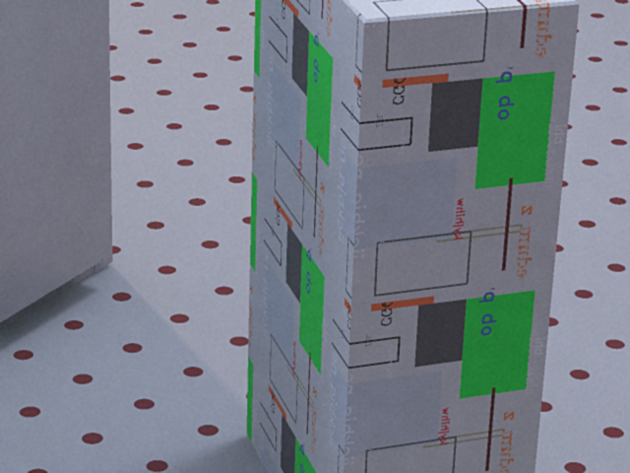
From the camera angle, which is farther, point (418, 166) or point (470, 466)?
point (470, 466)

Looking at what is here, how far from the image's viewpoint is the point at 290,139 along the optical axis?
602mm

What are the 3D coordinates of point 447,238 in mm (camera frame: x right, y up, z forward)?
(36, -1, 565)

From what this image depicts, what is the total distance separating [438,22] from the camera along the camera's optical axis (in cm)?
53.5

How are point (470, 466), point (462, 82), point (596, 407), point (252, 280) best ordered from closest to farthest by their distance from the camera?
point (462, 82), point (470, 466), point (252, 280), point (596, 407)

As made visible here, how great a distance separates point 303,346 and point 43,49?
0.522 ft

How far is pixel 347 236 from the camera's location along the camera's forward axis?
56.1 cm

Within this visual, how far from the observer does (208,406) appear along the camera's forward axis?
2.318 ft

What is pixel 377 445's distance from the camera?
1.932 feet

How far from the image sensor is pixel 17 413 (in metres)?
0.699

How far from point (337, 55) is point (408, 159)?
3.4 centimetres

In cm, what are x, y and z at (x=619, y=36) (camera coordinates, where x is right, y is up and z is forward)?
(15.3, 10.0, 103.5)

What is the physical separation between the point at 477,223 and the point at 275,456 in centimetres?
13.2

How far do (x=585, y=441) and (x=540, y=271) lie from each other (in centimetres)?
13.1

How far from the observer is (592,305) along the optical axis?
78.0 centimetres

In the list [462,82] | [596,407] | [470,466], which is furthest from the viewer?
[596,407]

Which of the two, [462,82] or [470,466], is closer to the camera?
[462,82]

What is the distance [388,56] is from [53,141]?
21.9 centimetres

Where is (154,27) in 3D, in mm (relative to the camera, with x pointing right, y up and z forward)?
(-80, 104, 1027)

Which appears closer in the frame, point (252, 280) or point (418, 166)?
point (418, 166)

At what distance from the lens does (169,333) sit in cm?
75.1

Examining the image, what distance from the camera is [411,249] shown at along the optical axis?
563mm

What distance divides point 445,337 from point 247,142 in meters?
0.339
